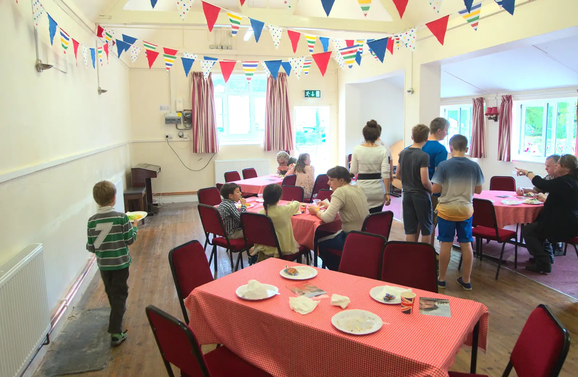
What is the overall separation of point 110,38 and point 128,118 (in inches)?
111

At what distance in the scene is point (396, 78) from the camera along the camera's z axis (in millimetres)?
9273

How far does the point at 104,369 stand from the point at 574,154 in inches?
302

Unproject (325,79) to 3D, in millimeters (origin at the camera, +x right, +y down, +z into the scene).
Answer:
(875, -2620, 9680)

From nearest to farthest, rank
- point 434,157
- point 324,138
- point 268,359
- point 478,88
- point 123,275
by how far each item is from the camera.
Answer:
point 268,359 < point 123,275 < point 434,157 < point 478,88 < point 324,138

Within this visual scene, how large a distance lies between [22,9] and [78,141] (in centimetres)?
165

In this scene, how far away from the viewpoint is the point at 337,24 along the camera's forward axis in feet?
20.2

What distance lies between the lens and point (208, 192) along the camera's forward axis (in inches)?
211

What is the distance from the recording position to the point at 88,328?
337cm

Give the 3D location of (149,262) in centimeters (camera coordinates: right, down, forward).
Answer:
(-176, 93, 505)

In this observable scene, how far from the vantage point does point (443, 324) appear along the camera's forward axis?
6.20 feet

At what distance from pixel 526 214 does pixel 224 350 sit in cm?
382

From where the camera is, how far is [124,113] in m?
7.93

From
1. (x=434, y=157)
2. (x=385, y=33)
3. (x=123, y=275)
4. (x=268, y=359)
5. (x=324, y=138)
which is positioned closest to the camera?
(x=268, y=359)

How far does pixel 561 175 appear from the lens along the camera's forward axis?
412cm

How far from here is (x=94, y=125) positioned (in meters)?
5.27

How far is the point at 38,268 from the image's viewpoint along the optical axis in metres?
2.78

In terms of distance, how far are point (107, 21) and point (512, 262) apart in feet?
19.7

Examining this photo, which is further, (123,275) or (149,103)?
(149,103)

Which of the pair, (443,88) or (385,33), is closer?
(385,33)

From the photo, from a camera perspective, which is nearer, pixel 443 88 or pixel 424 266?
pixel 424 266

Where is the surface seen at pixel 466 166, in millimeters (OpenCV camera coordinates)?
(1634, -200, 3705)

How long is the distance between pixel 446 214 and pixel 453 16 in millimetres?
3066
